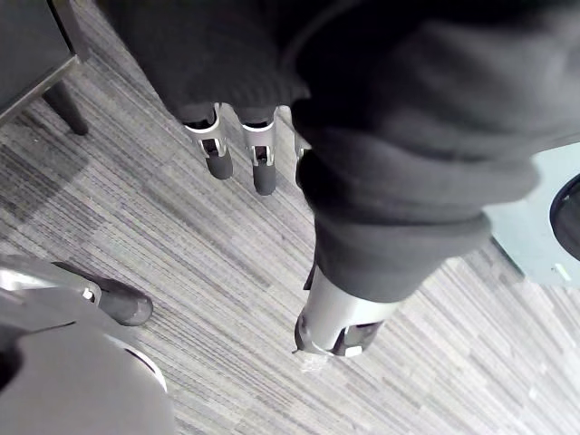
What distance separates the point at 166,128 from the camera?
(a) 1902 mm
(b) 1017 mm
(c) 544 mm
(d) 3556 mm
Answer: (c) 544 mm
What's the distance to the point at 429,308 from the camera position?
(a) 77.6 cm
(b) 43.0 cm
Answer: (a) 77.6 cm
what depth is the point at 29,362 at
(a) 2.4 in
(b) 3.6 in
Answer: (b) 3.6 in
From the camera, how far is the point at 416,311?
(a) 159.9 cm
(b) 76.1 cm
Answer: (b) 76.1 cm
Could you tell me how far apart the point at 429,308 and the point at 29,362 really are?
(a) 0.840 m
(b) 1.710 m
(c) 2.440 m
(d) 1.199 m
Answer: (a) 0.840 m
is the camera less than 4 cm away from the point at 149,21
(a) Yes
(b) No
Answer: (b) No
